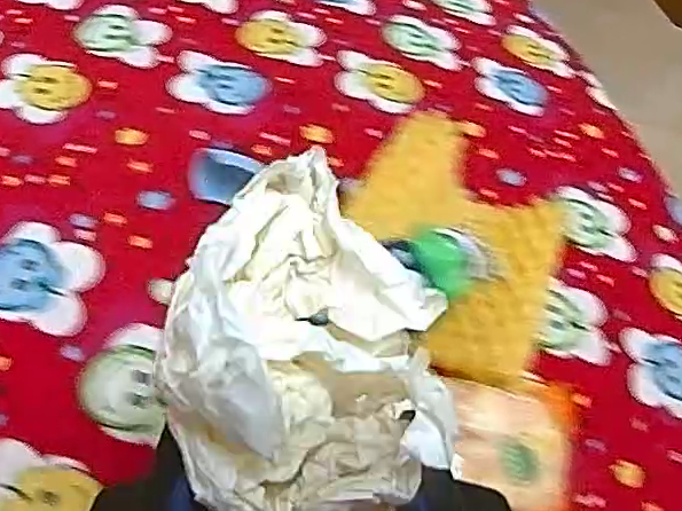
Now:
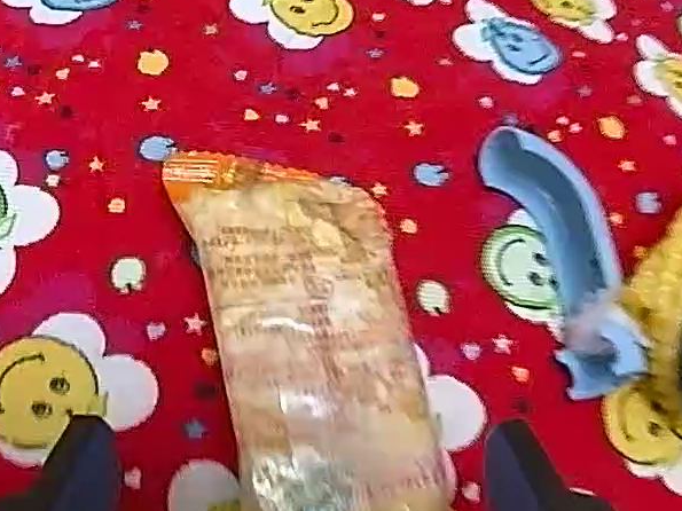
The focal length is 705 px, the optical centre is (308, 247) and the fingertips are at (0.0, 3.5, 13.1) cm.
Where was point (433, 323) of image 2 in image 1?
[162, 309]
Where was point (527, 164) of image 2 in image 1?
[230, 175]
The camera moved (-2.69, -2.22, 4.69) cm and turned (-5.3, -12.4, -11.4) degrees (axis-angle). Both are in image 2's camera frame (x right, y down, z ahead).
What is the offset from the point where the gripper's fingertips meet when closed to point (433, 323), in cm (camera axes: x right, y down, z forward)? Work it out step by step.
Same point in image 1: (162, 309)
Lens distortion: small
Corrected for the turn = (162, 309) rotated by (5.3, 12.4, 11.4) degrees = (313, 229)
Shift in x = 313 − 433 = -120 px
Pixels from centre = 313 − 308 = 5 px
Depth = (focal length × move right − pixels from centre × move ahead) ÷ shift = (705 × (-2.69) − 5 × 4.69) ÷ (-120) = (-1896.45 − 23.45) ÷ (-120) = -1919.9 ÷ (-120) = 16.0 cm
Right of the camera = (x − centre x) × depth ÷ focal length = (433 − 308) × 16.0 ÷ 705 = 2.8 cm
Down from the camera = (y − centre y) × depth ÷ focal length = (323 − 247) × 16.0 ÷ 705 = 1.7 cm
Offset = (right, down, depth) − fingertips = (2.8, 1.7, 16.0) − (0.0, 3.5, 13.1) = (2.8, -1.8, 2.9) cm
Between the fingers? no
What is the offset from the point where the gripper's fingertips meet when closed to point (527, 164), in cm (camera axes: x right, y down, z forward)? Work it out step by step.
Same point in image 1: (230, 175)
Lens distortion: too large to triangulate
Depth ≈ 18.1 cm
Right of the camera ≈ 5.8 cm
Down from the camera ≈ -2.2 cm
Offset = (right, down, depth) − fingertips = (5.8, -2.2, 18.1) − (0.0, 3.5, 13.1) = (5.8, -5.7, 5.0) cm
Between the fingers? no
